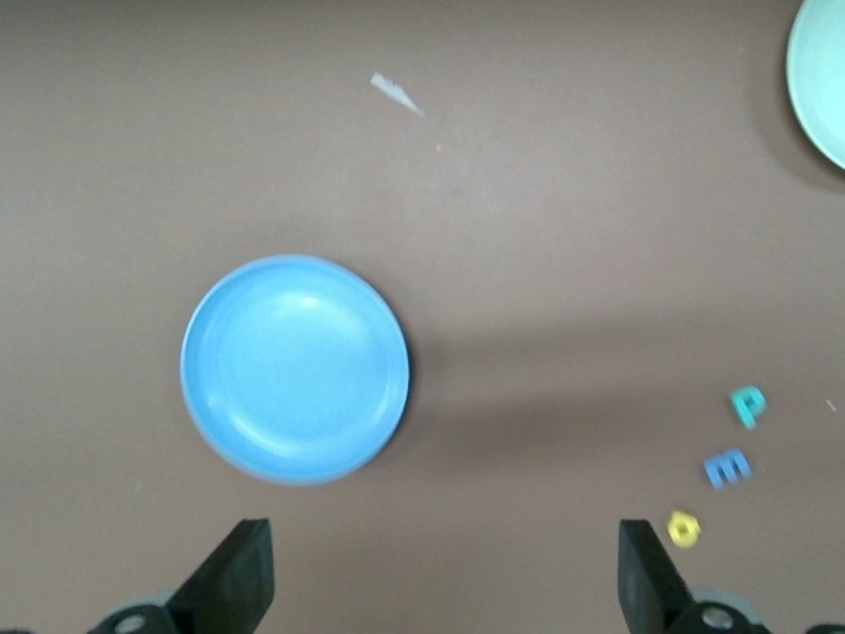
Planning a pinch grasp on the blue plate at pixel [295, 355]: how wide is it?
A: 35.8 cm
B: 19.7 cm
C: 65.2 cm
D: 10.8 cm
B: 19.7 cm
